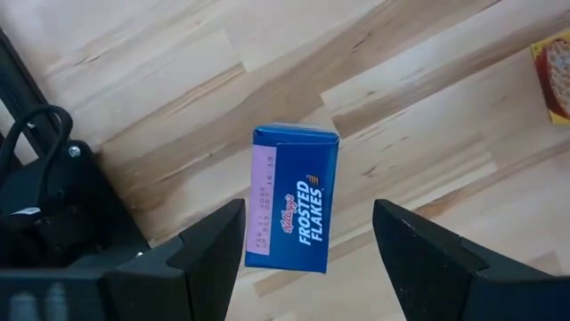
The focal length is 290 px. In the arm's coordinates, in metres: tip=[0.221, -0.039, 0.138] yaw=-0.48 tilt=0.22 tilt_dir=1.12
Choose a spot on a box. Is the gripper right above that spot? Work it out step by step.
Box: at (296, 150)
Going straight down, the gripper lands at: (308, 192)
Offset right in the image ≈ -0.007 m
Offset up in the image ≈ 0.021 m
Image right, in the arm's axes = (cos(yaw), sin(yaw)) = (cos(-0.48), sin(-0.48)) = (0.887, -0.462)
Image up, in the arm's axes = (-sin(yaw), cos(yaw)) = (0.462, 0.887)
Move = offset right × image right + offset up × image up = -0.007 × (0.887, -0.462) + 0.021 × (0.462, 0.887) = (0.003, 0.022) m
New position = tip + move = (0.221, -0.039) + (0.003, 0.022) = (0.224, -0.017) m
Length of the move = √(0.003² + 0.022²) = 0.022 m
Lined up (within 0.02 m)? 0.022 ≥ 0.02, so no
